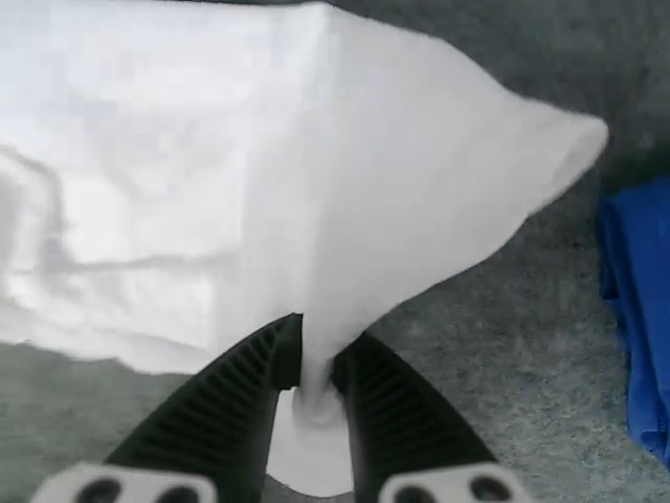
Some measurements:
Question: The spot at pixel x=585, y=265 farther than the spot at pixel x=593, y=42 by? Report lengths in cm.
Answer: 3.2 centimetres.

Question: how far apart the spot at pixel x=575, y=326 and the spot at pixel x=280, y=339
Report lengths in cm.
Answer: 14.2 centimetres.

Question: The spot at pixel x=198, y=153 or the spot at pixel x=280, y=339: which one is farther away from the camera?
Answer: The spot at pixel x=198, y=153.

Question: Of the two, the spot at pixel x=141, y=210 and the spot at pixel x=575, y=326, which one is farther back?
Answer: The spot at pixel x=575, y=326.

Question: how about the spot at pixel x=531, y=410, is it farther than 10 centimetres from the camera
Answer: Yes.

